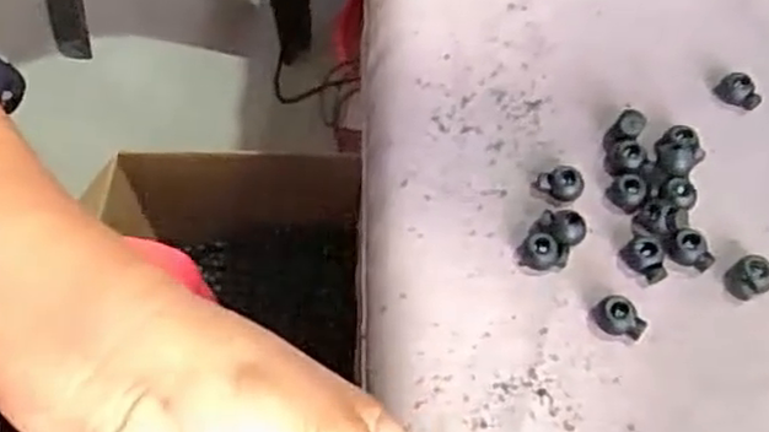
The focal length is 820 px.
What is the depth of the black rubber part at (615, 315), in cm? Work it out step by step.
Opposite edges: (600, 300), (638, 339)
True size ≈ 2.2 cm
Size in pixels = √((638 − 600)² + (339 − 300)²) = 54 px
Distance from the camera = focal length × true size / size in pixels = 820 × 2.2 / 54 = 33.4 cm
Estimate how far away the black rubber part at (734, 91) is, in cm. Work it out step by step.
Opposite edges: (714, 94), (760, 94)
True size ≈ 2.2 cm
Size in pixels = 760 − 714 = 46 px
Distance from the camera = focal length × true size / size in pixels = 820 × 2.2 / 46 = 39.2 cm
